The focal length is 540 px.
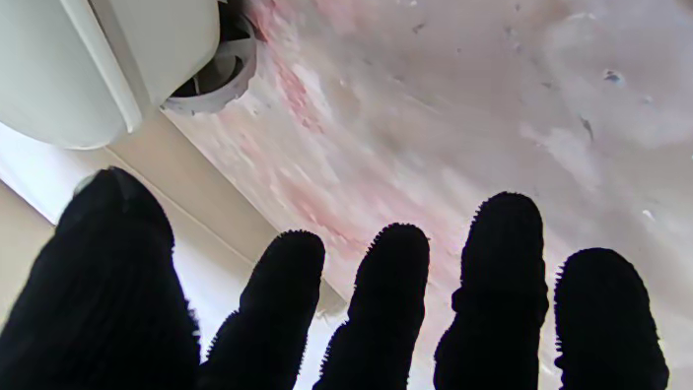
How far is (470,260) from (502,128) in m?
0.064

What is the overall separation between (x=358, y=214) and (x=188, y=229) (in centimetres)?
24.2

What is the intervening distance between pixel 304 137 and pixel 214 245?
9.61 inches

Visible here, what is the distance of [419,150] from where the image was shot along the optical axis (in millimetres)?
212

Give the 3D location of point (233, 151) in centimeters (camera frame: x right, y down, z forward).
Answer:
(-8.2, -3.1, 38.0)

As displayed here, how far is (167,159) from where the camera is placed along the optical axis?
0.497 metres

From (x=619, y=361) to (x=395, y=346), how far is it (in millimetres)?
43

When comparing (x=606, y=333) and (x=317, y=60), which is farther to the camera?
(x=317, y=60)

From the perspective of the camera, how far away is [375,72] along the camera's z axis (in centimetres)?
19.8

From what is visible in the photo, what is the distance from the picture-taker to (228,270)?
48.3 cm

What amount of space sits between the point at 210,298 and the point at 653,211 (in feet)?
1.269

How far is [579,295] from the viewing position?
0.378 feet

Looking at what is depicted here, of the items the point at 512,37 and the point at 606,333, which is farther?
the point at 512,37

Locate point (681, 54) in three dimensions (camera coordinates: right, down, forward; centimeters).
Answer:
(6.8, -2.9, 12.1)

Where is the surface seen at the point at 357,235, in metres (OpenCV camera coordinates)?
(0.005, 0.024, 0.323)

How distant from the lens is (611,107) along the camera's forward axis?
0.465 feet

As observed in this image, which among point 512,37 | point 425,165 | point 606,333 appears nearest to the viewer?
point 606,333

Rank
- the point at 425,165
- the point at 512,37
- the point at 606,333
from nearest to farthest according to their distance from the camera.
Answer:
the point at 606,333, the point at 512,37, the point at 425,165

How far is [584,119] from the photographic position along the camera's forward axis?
14.9cm

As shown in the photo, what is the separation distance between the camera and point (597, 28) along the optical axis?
130 mm

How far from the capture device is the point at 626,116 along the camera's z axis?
14.0cm

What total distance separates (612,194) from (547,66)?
0.042 metres
